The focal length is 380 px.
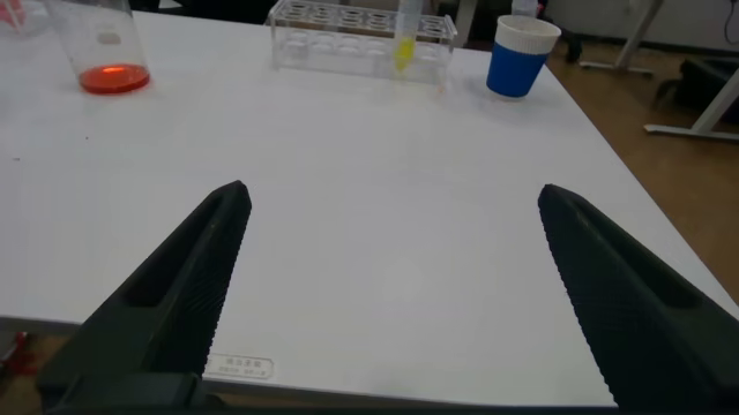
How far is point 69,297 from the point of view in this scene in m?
0.241

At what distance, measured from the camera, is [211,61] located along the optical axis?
1.682 feet

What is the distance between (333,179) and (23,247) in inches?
9.41

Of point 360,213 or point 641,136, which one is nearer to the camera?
point 360,213

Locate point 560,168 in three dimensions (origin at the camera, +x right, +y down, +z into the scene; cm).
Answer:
(21.1, -4.7, 40.5)

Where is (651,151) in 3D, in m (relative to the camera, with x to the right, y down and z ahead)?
(1.474, -0.311, 1.918)

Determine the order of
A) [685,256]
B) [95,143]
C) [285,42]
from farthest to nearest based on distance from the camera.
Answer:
1. [285,42]
2. [95,143]
3. [685,256]

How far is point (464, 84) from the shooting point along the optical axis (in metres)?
0.536

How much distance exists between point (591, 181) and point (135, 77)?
0.520m

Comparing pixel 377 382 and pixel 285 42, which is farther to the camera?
pixel 285 42

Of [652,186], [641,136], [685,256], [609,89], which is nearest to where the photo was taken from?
[685,256]

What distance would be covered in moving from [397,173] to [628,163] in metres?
1.918

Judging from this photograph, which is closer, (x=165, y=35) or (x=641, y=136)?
(x=165, y=35)

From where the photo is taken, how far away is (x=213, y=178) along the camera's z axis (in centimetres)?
34.0

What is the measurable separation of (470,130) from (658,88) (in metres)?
2.862

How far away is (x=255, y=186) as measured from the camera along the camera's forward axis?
1.109ft

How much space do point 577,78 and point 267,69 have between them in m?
2.653

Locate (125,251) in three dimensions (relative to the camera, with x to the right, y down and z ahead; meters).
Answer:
(-0.176, 0.029, 0.271)

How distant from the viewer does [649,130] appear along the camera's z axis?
80.21 inches

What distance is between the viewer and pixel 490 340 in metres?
0.250

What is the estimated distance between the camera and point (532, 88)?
54.4 cm

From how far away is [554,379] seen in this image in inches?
9.22

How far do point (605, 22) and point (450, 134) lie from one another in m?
3.630
